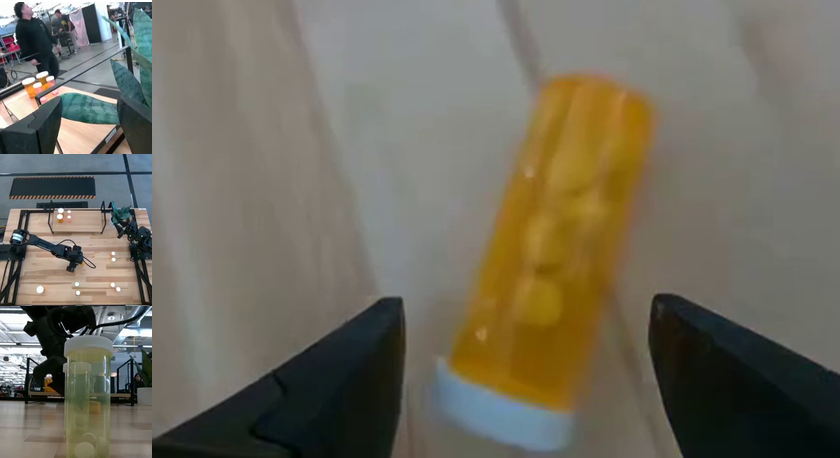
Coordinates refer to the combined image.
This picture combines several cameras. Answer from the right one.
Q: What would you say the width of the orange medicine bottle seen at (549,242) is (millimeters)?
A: My estimate is 24 millimeters.
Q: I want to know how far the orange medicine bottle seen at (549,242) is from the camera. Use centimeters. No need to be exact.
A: I'd estimate 11 centimeters.
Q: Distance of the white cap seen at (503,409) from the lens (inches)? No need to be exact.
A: Close to 4 inches.
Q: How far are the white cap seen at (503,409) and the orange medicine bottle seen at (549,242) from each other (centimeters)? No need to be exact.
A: My estimate is 3 centimeters.
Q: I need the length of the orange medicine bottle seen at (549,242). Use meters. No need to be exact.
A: 0.07 meters end to end.
